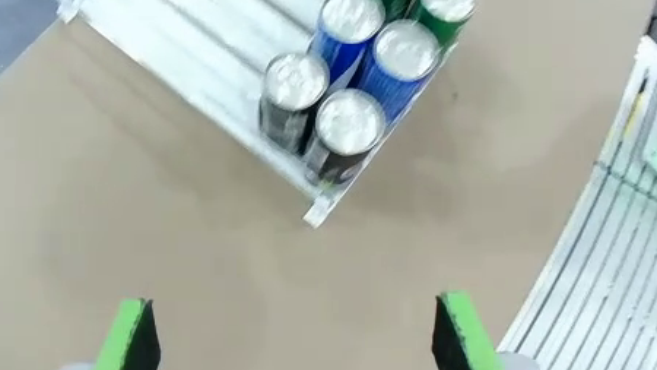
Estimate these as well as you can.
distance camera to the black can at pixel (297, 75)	0.416 m.
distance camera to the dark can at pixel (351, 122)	0.408 m.
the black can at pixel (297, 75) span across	0.042 m.
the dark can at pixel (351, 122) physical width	0.048 m.
